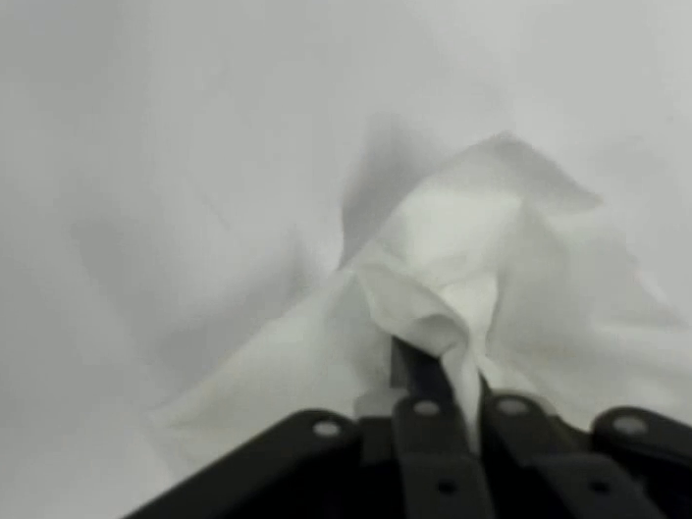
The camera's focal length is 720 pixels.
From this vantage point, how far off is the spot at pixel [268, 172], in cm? Roughly 18.3 cm from the viewpoint.
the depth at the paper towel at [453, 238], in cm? Roughly 15.7 cm.
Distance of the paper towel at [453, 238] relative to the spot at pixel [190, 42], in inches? Estimated: 3.1 in.
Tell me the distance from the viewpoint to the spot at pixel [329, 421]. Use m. Around 0.119 m.
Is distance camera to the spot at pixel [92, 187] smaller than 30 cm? Yes.
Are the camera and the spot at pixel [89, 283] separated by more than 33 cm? No.
